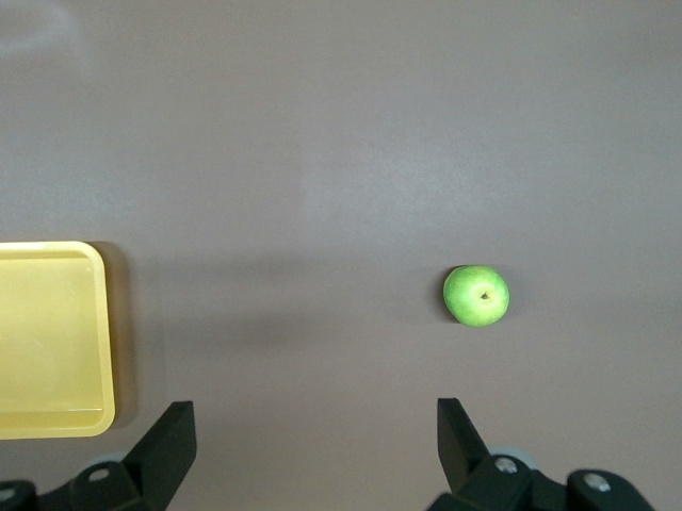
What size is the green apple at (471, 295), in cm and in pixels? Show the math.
Physical size ≈ 7.8 cm
Endpoints: (443, 295), (508, 295)
Size in the image = 508 - 443 = 65 px
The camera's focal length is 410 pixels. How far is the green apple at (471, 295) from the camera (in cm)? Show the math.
Distance from the camera = focal length · physical size / size in the image = 410 · 7.8 / 65 = 49.2 cm
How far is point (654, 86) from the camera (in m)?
0.538
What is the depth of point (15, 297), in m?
0.559
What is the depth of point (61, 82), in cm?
53.8
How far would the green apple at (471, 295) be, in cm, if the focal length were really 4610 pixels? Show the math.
Distance from the camera = focal length · physical size / size in the image = 4610 · 7.8 / 65 = 553.2 cm
